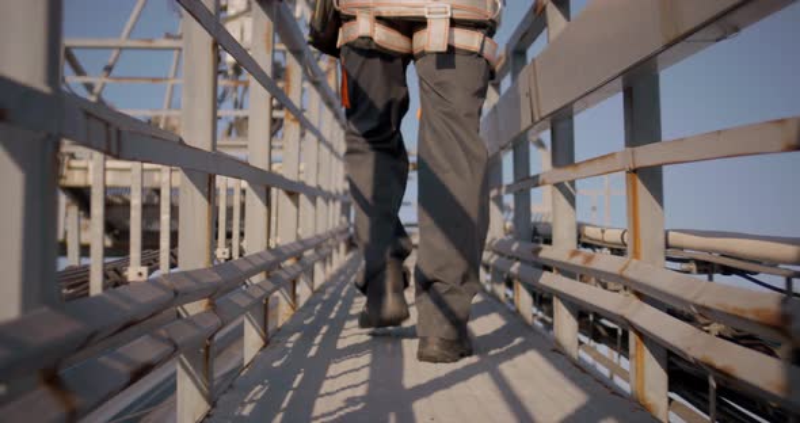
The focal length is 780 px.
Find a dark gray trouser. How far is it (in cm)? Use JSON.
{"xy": [437, 176], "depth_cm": 221.3}
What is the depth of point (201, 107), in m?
1.778
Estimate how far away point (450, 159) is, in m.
2.212
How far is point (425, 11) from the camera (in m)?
2.195
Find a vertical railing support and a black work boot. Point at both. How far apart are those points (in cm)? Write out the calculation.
Vertical railing support: at (520, 199), depth ≈ 299.0 cm
Black work boot: at (385, 298), depth ≈ 247.1 cm
Gap across the image ≈ 59.7 cm
Depth gap = 299.0 - 247.1 = 51.9 cm
Distance = √(gap across the image² + depth gap²) = √(59.7² + 51.9²) = 79.1 cm
